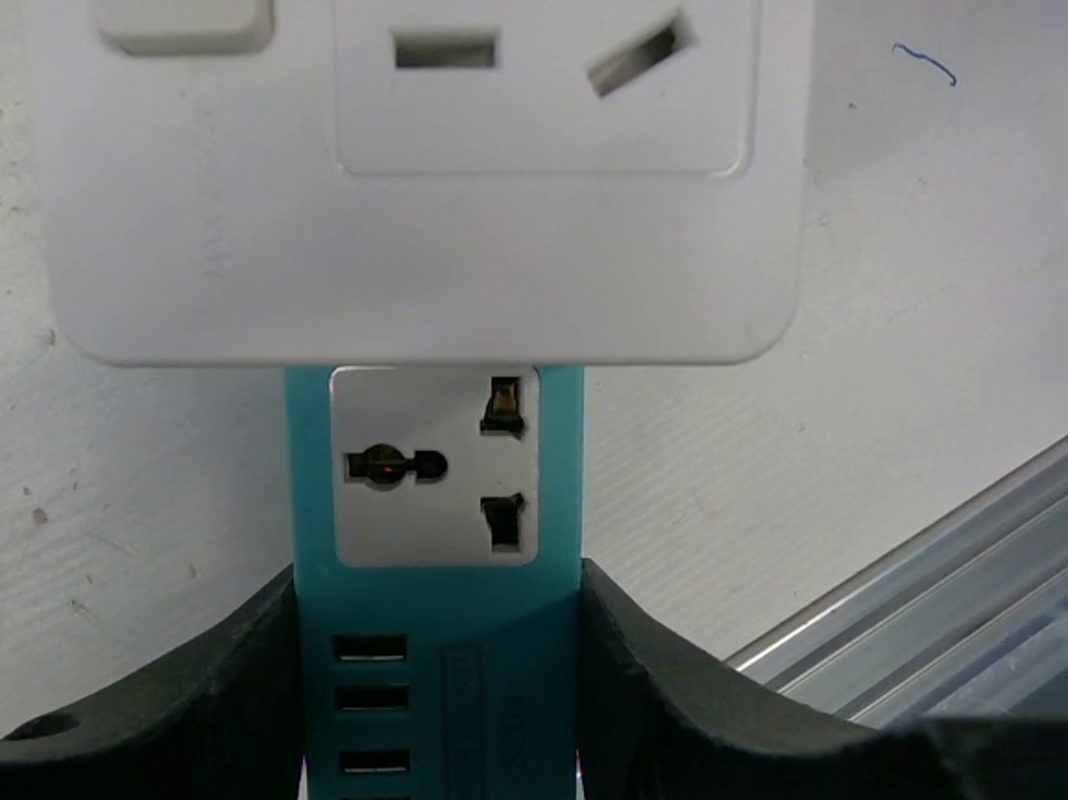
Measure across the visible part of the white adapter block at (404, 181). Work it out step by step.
Actual size ≈ 7.8 cm
Edges: (41, 181), (801, 181)
Size in the image = 801 − 41 = 760 px
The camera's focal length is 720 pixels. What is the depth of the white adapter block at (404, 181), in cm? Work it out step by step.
Depth = focal length × actual size / size in the image = 720 × 7.8 / 760 = 7.4 cm
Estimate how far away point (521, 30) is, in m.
0.07
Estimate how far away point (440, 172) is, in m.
0.07
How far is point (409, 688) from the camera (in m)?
0.12
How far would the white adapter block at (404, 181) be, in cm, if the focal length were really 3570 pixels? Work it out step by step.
Depth = focal length × actual size / size in the image = 3570 × 7.8 / 760 = 36.6 cm
